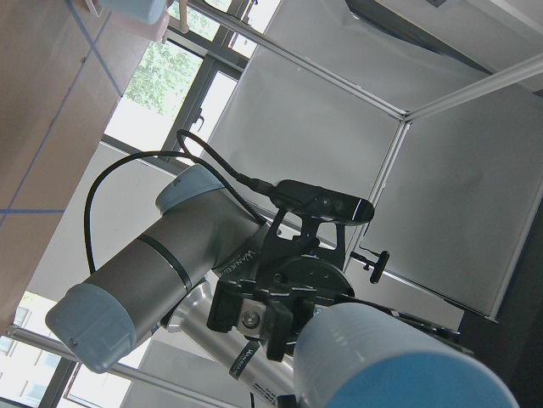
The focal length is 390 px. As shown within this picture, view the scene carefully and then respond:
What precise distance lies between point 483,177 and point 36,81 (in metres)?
3.070

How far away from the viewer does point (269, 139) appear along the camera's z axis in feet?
8.647

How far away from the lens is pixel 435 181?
9.618 ft

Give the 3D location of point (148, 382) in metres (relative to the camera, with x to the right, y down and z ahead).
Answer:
(-0.388, 0.552, 1.233)

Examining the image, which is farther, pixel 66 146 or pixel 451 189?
pixel 451 189

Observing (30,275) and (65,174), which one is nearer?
(65,174)

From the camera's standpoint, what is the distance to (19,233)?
0.929 m

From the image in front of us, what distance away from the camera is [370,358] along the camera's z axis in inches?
5.09

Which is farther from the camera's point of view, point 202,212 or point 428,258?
point 428,258

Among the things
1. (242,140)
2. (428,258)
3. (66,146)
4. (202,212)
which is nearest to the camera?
(202,212)

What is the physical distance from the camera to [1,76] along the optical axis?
0.588 meters

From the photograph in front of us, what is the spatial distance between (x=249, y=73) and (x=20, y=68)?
2141mm

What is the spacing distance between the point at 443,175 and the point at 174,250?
9.595 ft

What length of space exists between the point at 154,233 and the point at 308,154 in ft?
7.715

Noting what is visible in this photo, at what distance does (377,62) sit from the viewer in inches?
114.93

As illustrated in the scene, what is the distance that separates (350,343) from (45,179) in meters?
0.979

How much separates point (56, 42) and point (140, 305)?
22.84 inches

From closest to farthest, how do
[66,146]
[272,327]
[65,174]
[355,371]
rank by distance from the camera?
[355,371]
[272,327]
[66,146]
[65,174]

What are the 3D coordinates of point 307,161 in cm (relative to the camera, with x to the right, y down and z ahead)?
(24.2, -30.7, 267.8)

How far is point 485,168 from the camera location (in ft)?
9.877

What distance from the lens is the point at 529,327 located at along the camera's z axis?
261.5cm

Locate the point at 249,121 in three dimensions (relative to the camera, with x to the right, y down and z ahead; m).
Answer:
(-0.147, -0.560, 2.621)

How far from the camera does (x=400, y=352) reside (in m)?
0.129
